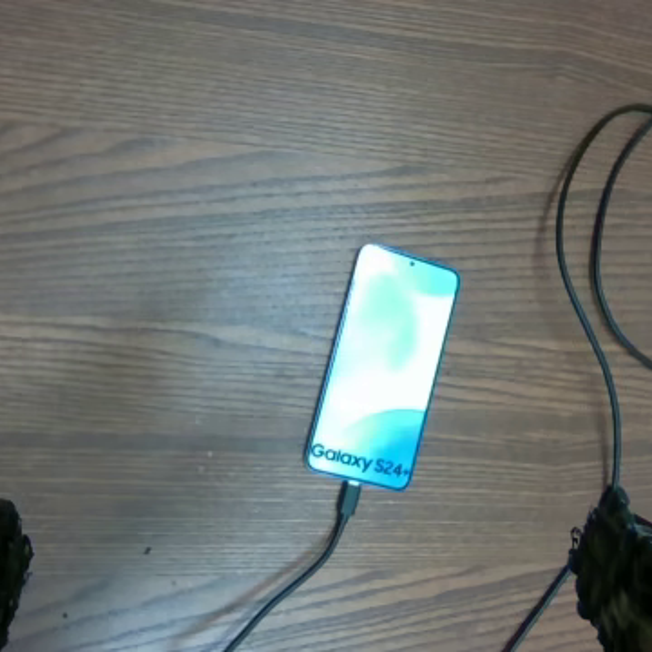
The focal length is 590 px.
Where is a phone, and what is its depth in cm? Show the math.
Location: (402, 292)
Endpoints: (354, 479), (410, 254)
Apparent span = sqrt((410 - 354)^2 + (479 - 254)^2) = 232 px
Real span ≈ 15.8 cm
Distance from the camera = focal length * real span / apparent span = 590 * 15.8 / 232 = 40.2 cm
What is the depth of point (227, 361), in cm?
38.9
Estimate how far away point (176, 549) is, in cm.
37.9
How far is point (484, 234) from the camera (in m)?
0.429
